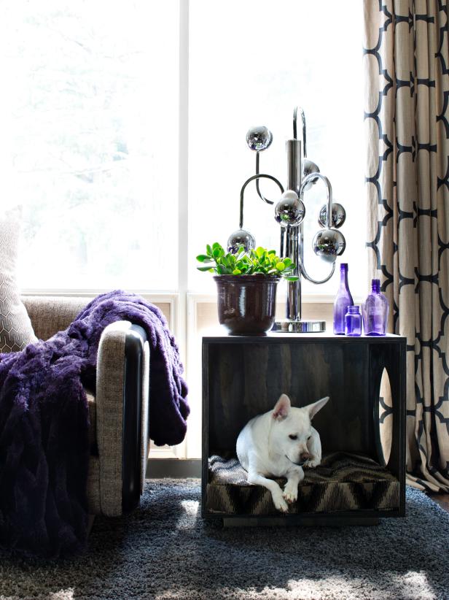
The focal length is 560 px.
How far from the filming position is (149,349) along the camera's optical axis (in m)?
1.71

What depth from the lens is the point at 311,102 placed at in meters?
2.56

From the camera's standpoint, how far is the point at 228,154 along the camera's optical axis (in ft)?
8.46

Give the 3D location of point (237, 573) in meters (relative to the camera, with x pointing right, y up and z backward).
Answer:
(0.03, -0.68, -1.41)

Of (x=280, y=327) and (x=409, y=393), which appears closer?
(x=280, y=327)

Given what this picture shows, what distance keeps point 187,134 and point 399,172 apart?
91cm

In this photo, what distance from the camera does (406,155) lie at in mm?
2252

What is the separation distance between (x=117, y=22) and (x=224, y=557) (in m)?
2.24

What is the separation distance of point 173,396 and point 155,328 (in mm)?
229

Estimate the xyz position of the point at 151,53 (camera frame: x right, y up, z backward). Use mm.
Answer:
(-332, 1116, -2553)

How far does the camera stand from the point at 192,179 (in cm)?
255

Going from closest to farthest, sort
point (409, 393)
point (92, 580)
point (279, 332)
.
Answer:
point (92, 580) → point (279, 332) → point (409, 393)

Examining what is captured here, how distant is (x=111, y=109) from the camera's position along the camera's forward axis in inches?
101

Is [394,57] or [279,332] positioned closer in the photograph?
[279,332]

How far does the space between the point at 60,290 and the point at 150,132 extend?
0.82m

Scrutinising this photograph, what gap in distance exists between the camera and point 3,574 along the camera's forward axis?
1396 mm

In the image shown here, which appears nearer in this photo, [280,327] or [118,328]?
[118,328]

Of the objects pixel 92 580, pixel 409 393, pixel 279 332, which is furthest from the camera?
pixel 409 393

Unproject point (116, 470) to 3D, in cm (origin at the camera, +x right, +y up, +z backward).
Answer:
(-29, -45, -150)

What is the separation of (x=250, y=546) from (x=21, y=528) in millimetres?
615

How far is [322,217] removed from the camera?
194 centimetres

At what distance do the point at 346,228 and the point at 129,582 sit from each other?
179 centimetres

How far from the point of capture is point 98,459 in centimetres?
151
